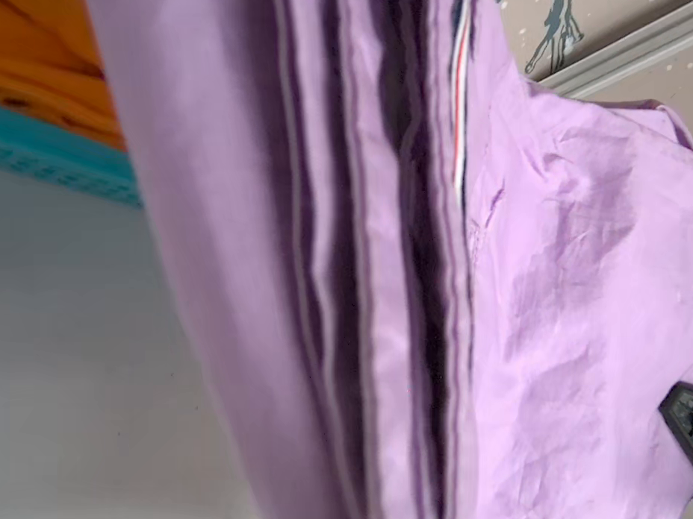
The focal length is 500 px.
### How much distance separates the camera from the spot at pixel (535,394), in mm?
186

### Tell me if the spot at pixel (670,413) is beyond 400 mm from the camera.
No.

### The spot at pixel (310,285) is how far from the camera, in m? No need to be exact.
0.07

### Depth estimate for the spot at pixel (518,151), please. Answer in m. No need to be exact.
0.19

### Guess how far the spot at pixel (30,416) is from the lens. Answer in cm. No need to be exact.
28

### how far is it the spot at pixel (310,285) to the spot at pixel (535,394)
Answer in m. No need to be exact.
0.15

